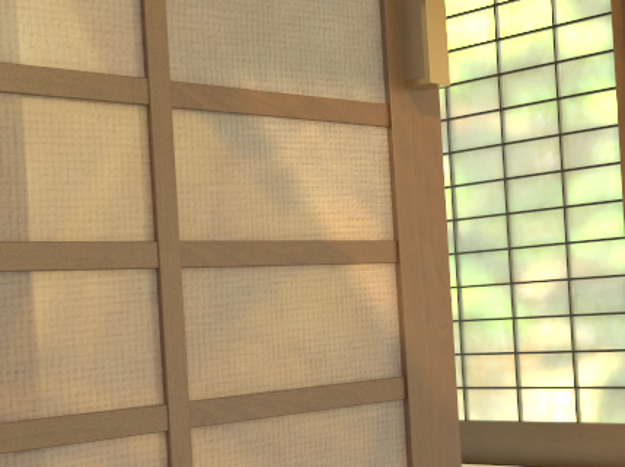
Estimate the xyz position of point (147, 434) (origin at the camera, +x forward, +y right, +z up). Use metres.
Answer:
(1.41, -0.18, -0.22)

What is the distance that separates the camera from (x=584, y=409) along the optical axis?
17.2 feet

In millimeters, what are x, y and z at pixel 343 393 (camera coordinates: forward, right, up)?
(1615, 39, -201)

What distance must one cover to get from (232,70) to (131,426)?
439mm

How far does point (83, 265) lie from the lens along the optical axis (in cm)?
137

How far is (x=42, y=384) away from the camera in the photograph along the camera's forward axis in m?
1.33

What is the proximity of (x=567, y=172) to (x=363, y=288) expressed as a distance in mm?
3787

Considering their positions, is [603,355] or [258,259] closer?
[258,259]

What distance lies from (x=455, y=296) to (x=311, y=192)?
4.19m

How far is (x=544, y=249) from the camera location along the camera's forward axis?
539 cm

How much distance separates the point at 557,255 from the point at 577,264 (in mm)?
109

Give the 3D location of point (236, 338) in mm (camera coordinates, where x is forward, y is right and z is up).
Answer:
(1511, -88, -123)

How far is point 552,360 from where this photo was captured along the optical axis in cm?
535

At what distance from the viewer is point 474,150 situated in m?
5.67

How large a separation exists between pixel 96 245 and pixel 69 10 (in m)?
0.25

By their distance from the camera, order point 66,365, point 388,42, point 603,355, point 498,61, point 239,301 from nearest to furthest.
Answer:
point 66,365 → point 239,301 → point 388,42 → point 603,355 → point 498,61

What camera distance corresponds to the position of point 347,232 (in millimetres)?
1651

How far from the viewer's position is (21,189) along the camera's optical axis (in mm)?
1333

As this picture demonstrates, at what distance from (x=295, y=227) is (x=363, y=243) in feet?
0.38

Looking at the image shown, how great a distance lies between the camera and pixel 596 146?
17.1 feet

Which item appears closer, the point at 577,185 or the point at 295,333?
the point at 295,333

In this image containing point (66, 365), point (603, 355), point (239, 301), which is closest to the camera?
point (66, 365)

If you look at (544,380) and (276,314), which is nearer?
(276,314)
